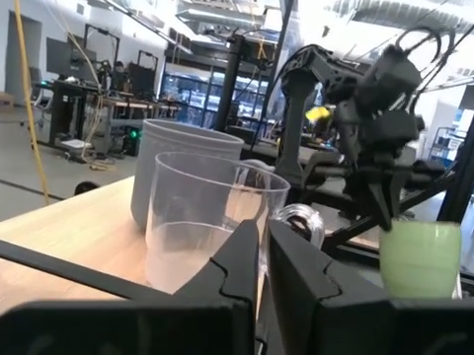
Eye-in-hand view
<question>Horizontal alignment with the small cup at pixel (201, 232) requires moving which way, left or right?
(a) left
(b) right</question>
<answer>a</answer>
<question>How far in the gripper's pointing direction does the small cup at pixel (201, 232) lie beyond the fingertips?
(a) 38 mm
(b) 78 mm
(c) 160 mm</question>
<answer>a</answer>
